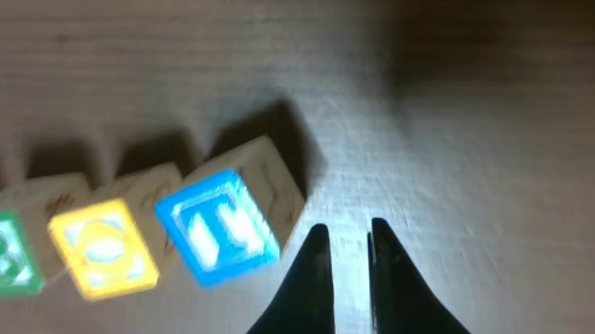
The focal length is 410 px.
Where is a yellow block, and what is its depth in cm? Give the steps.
Pixel: (95, 233)
Endpoints: (82, 209), (123, 293)
Size in pixels = √((123 - 82)² + (293 - 209)²) = 93 px
Physical size ≈ 3.0 cm
Distance = focal length × physical size / size in pixels = 410 × 3.0 / 93 = 13.2 cm
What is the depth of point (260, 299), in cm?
15.8
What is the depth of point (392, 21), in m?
0.125
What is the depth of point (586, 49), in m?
0.118
